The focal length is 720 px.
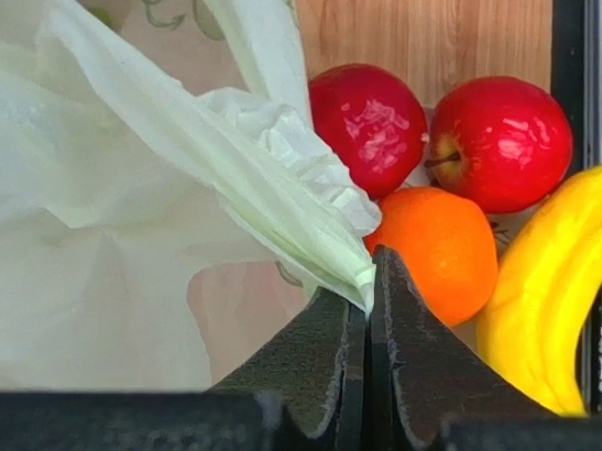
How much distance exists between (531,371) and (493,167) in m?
0.109

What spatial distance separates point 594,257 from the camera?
0.397 meters

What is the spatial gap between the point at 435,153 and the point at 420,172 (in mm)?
17

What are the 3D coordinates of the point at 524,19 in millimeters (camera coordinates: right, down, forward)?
(161, -149, 493)

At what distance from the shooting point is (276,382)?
0.274ft

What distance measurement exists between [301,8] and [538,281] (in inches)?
9.03

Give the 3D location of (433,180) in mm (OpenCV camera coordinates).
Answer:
(80, -27, 423)

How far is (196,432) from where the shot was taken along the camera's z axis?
0.034 meters

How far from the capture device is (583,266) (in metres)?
0.395

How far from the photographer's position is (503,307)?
1.213 ft

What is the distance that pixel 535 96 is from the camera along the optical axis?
1.264 feet

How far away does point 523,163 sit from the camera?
379mm

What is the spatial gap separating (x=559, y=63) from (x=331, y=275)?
0.426 meters

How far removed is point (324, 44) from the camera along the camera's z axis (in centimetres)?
45.5
